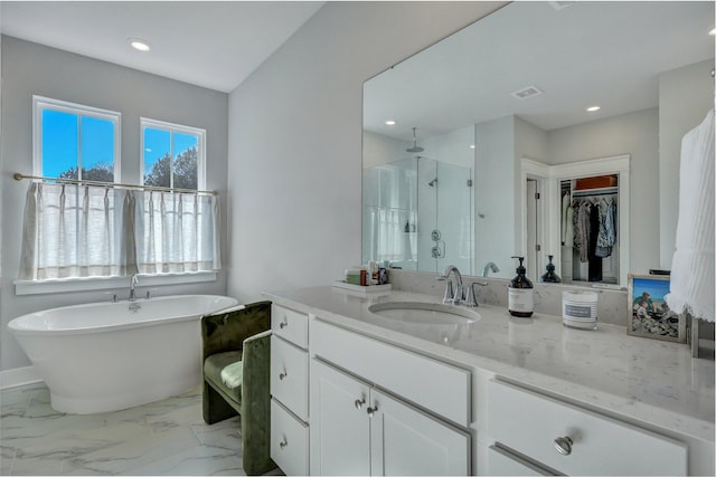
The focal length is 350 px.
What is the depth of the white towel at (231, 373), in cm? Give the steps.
Endpoints: (233, 362), (233, 389)
Actual size: about 14.5 cm
Size in pixels = 389 - 362 = 27 px
Depth = focal length * actual size / size in pixels = 350 * 14.5 / 27 = 188.0 cm
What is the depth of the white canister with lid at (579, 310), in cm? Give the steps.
Endpoints: (579, 291), (579, 328)
Actual size: about 11.1 cm
Size in pixels = 328 - 291 = 37 px
Depth = focal length * actual size / size in pixels = 350 * 11.1 / 37 = 105.0 cm
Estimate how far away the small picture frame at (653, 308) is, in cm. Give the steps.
Endpoints: (658, 275), (658, 339)
Actual size: about 17.2 cm
Size in pixels = 339 - 275 = 64 px
Depth = focal length * actual size / size in pixels = 350 * 17.2 / 64 = 94.1 cm
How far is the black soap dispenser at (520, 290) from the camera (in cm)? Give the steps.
Endpoints: (521, 256), (520, 317)
Actual size: about 20.7 cm
Size in pixels = sqrt((521 - 520)^2 + (317 - 256)^2) = 61 px
Depth = focal length * actual size / size in pixels = 350 * 20.7 / 61 = 118.8 cm
